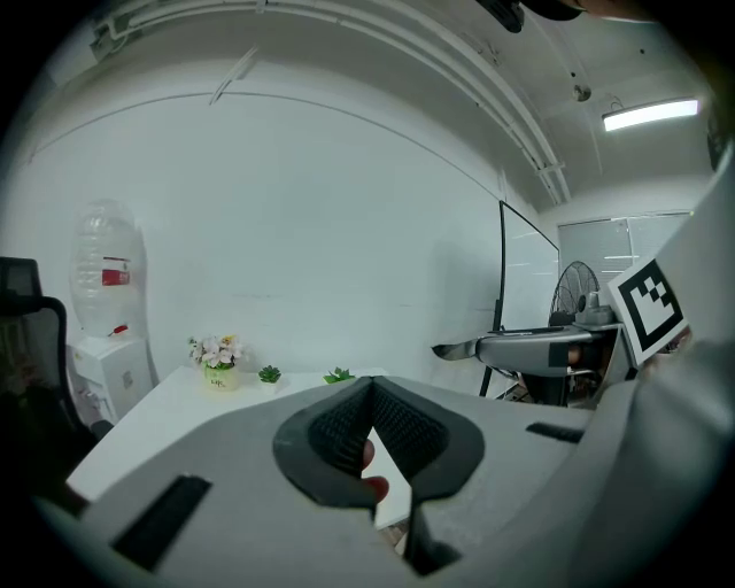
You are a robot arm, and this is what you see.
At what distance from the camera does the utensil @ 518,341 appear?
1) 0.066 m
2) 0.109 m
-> 2)
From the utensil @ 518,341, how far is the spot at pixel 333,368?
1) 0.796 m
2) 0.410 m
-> 1)
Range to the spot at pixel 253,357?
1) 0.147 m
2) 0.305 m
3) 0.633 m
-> 3)
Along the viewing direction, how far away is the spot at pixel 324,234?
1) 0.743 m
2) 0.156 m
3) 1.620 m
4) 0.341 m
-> 1)
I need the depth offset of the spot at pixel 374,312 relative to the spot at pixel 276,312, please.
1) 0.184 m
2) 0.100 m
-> 1)
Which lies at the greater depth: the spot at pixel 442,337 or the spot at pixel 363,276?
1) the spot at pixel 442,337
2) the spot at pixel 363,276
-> 1)
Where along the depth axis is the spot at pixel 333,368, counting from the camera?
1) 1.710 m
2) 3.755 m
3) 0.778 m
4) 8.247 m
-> 3)
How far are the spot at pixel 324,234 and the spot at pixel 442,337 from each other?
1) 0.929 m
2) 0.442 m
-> 1)
